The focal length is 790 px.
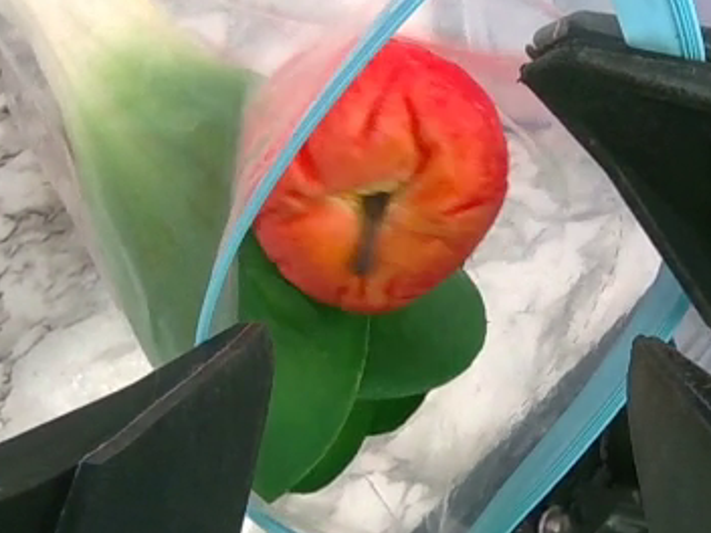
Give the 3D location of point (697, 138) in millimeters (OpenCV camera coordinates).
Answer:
(64, -24, 140)

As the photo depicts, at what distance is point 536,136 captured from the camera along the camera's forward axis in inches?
20.82

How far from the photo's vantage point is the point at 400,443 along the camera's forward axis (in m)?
0.459

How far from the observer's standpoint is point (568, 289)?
0.549m

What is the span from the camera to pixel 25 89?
0.348 meters

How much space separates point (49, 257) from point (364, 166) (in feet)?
0.724

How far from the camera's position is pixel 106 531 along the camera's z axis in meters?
0.088

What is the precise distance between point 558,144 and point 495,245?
96 millimetres

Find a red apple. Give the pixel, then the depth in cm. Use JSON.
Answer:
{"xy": [380, 176], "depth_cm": 17.6}

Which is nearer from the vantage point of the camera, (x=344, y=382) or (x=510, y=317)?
(x=344, y=382)

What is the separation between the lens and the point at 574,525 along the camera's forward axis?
53.4 centimetres

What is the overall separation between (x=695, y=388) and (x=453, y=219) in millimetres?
84

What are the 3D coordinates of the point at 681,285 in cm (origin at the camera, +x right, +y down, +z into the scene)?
(7.2, 0.4, 16.8)

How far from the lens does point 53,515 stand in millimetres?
78

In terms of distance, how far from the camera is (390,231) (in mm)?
182

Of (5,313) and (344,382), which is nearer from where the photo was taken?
(344,382)

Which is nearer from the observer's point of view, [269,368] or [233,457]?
[233,457]

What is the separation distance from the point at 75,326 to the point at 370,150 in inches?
8.93
